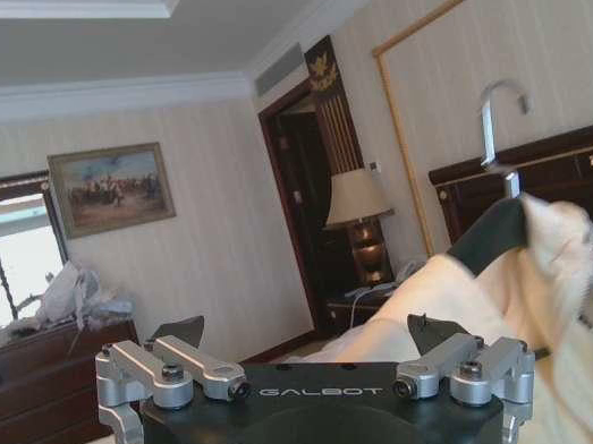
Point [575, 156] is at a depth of 6.3 feet.
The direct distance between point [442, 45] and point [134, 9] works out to 5.7 feet.
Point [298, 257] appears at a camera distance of 13.1 feet.
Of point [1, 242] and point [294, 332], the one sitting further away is point [294, 332].
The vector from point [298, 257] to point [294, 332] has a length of 2.2 feet.
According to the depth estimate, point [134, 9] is 8.3 feet from the camera.
